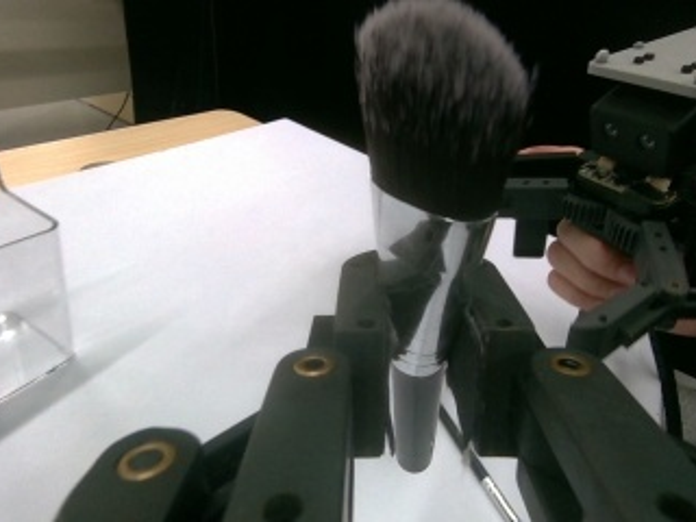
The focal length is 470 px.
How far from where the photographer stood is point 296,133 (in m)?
0.605

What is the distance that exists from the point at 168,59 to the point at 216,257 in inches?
45.45

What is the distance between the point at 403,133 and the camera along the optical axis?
0.063m

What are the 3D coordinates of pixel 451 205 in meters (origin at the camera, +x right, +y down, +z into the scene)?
(0.015, -0.008, 0.067)

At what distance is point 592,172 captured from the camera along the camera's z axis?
0.742 feet

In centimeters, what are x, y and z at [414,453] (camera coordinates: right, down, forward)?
(1.7, 4.8, 11.6)

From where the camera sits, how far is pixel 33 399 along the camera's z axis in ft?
0.781

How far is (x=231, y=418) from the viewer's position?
25.2cm

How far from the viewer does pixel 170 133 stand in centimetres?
57.2

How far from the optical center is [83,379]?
9.95 inches

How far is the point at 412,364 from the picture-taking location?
0.296 ft

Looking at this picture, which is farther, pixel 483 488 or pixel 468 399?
pixel 483 488

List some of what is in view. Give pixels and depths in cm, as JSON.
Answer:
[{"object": "thick makeup brush", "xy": [442, 107], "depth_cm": 5.9}]

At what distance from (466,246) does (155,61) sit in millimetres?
1425

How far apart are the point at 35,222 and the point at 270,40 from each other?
1.154 metres

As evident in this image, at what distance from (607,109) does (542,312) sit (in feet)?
0.728

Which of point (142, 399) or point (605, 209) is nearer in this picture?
point (605, 209)

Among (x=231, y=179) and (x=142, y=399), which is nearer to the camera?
(x=142, y=399)
